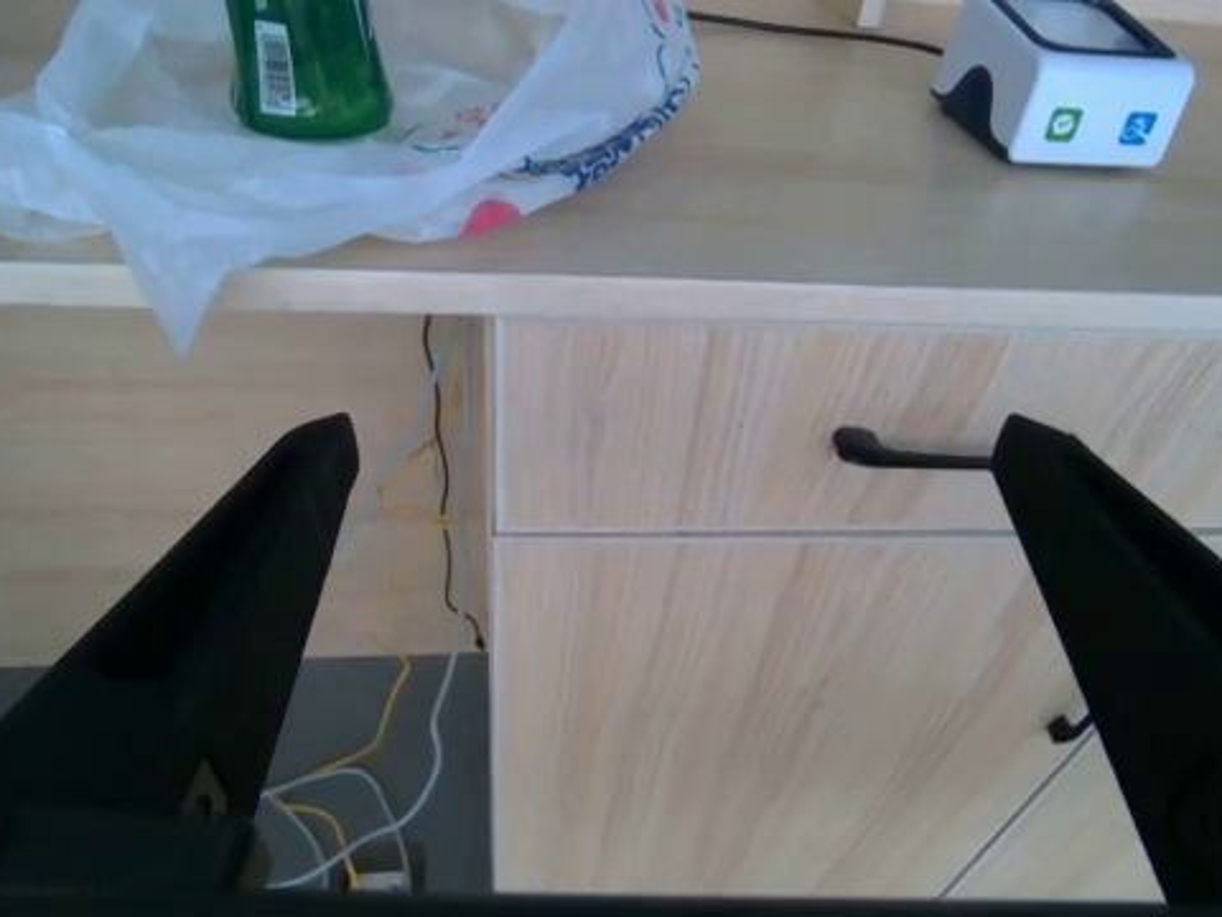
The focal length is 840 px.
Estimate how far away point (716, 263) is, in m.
0.335
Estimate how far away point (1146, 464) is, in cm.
42.8
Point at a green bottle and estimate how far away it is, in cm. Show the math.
Pixel: (306, 87)
Edge pixels: (238, 70), (383, 70)
Size in the image = 383 - 238 = 145 px
Actual size ≈ 5.7 cm
Depth = focal length × actual size / size in the image = 840 × 5.7 / 145 = 33.0 cm
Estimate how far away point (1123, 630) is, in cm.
9.9
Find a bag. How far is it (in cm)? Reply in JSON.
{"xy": [538, 85], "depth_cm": 31.9}
